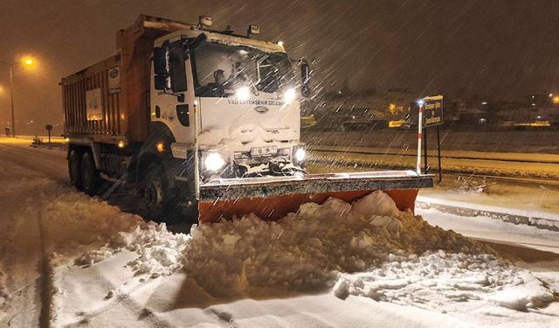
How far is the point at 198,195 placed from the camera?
5152 millimetres

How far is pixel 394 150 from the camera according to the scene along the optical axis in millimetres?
21766

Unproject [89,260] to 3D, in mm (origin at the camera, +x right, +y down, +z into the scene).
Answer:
(-2210, 1118, 5148)

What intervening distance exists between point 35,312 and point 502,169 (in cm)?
1322

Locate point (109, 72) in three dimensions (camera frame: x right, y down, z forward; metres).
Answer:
(-3.47, -1.87, 9.04)

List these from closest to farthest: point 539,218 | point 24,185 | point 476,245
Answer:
point 476,245
point 539,218
point 24,185

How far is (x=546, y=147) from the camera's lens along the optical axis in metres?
21.0

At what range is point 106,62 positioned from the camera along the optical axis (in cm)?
917

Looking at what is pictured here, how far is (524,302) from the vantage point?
3807mm

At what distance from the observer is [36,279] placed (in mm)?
4633

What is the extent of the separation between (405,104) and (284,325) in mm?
72941

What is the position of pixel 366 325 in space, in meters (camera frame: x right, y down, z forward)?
(0.66, 1.23, 3.37)

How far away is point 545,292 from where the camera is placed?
4027 millimetres

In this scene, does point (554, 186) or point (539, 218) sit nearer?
point (539, 218)

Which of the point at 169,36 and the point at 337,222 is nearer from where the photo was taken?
the point at 337,222

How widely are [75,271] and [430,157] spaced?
15.5 meters

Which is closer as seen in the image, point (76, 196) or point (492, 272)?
point (492, 272)

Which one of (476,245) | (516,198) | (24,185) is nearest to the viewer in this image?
(476,245)

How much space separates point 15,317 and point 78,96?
856cm

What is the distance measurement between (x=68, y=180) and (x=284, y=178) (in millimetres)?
9732

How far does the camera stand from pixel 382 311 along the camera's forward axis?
3584 mm

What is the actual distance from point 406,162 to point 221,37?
1067 cm

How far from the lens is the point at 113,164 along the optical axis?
9.37 metres
